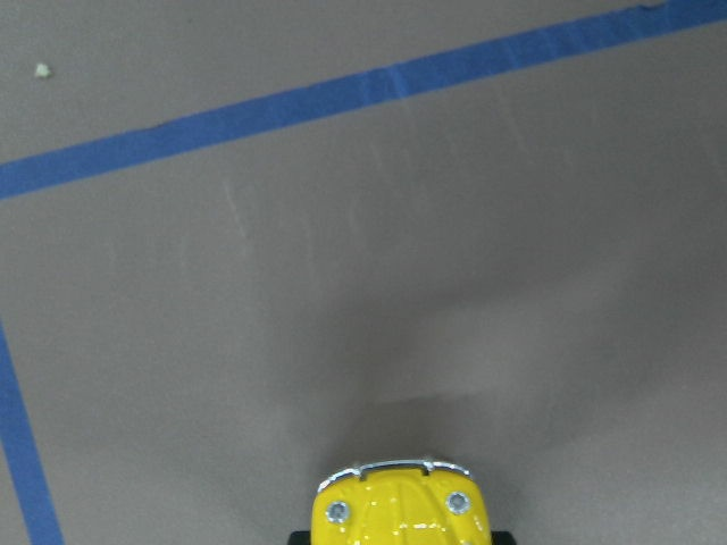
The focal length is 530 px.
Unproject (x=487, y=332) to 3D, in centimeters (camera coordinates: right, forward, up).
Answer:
(3.9, 16.7, -1.8)

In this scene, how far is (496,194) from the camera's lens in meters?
0.167

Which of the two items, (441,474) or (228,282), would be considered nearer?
(441,474)

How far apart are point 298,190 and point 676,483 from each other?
6.04 inches

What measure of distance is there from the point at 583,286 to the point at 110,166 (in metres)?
0.154

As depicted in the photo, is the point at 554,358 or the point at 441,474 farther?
the point at 554,358

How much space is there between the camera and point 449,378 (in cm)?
16.8

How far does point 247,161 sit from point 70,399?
94 mm

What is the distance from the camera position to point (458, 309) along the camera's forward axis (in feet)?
0.548

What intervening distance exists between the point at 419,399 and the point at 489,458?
29 mm

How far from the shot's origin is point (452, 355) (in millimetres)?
167

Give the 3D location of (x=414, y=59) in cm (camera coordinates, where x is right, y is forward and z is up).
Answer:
(1.6, 16.6, 6.8)

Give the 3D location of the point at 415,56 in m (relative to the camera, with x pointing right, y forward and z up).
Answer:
(0.016, 0.166, 0.069)

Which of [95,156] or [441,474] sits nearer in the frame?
[441,474]

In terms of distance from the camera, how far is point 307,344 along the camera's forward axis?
16.8 cm

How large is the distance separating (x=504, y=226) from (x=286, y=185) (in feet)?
0.230

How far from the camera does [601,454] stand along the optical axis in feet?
0.551

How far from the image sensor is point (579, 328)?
167 mm

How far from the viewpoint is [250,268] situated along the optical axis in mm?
168

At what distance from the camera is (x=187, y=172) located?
0.167 metres

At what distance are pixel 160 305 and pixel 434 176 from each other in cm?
9.6
